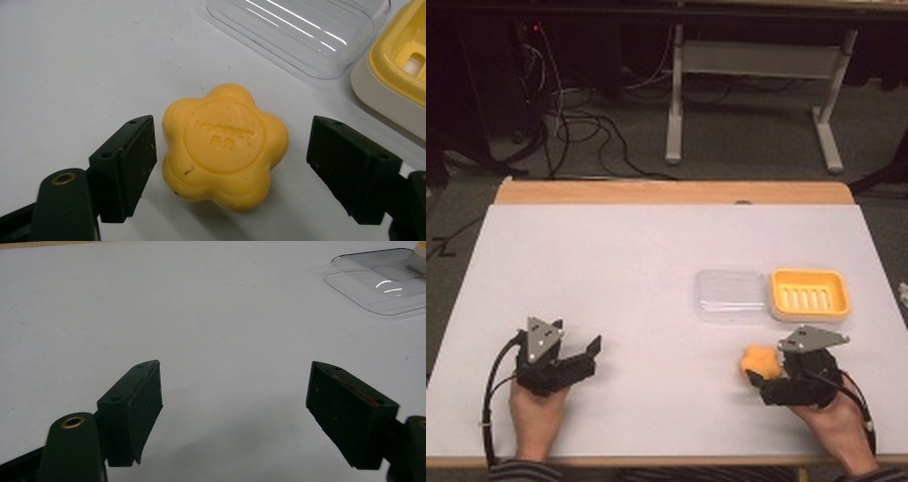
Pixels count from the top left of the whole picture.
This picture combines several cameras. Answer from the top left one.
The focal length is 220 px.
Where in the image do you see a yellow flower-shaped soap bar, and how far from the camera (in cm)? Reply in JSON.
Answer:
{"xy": [225, 146], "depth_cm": 9.8}

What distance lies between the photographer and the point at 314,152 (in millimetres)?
94

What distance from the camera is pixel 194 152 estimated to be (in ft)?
0.319

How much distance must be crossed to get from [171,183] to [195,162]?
14mm

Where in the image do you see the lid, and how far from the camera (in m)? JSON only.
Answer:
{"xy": [301, 30], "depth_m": 0.180}

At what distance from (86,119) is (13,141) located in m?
0.043

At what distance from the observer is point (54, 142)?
0.134 metres

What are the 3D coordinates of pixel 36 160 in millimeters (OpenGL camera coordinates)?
(-105, -24, -129)

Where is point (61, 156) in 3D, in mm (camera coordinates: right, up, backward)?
(-91, -22, -130)

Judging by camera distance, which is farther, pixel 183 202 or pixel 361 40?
pixel 361 40

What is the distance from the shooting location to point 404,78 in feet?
0.380

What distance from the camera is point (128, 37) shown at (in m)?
0.174

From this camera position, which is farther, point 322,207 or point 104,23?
point 104,23

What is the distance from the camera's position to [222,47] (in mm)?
171

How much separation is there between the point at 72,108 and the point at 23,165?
4.2cm

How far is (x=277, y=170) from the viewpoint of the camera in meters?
0.129

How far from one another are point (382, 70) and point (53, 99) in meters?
0.206

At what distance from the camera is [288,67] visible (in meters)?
0.163
